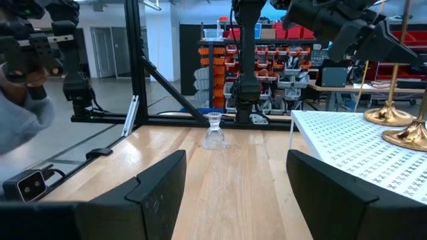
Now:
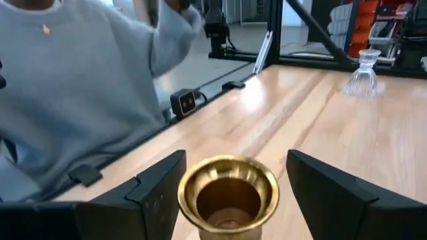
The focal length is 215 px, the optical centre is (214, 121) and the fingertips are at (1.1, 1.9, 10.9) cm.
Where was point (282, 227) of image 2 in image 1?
out of view
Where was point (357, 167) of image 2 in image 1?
[213, 218]
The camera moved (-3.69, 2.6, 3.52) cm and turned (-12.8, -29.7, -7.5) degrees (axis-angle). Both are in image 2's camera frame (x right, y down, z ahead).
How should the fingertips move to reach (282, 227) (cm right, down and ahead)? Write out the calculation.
In image 1: out of view, so can't triangulate
Estimated depth ≈ 22.8 cm
Right of the camera = (x − centre x) × depth / focal length = (282 − 214) × 22.8 / 215 = 7.2 cm
Down from the camera = (y − centre y) × depth / focal length = (227 − 121) × 22.8 / 215 = 11.2 cm
From the fingertips = (right, down, depth) − fingertips = (7.2, 11.2, 22.8) − (1.1, 1.9, 10.9) = (6.1, 9.3, 11.9) cm
Would the fingertips close on that exact spot? no
